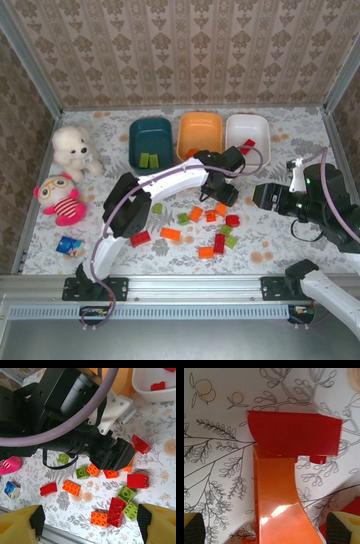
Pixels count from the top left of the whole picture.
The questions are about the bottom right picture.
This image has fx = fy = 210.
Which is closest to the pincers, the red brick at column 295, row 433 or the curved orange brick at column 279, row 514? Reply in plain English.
The fingertips lie closer to one of the red brick at column 295, row 433 and the curved orange brick at column 279, row 514: the curved orange brick.
